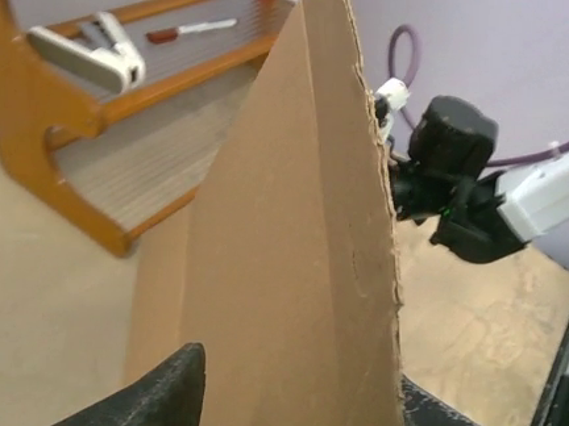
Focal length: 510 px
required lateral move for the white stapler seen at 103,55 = left
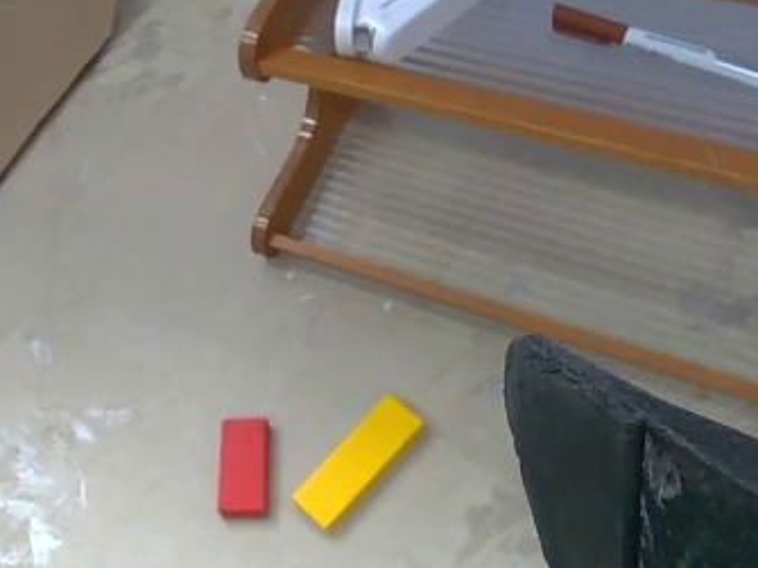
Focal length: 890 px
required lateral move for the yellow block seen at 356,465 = right
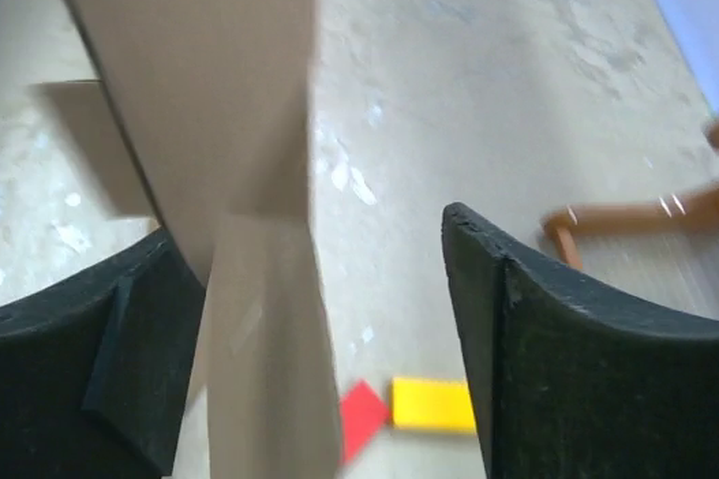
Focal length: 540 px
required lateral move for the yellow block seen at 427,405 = right
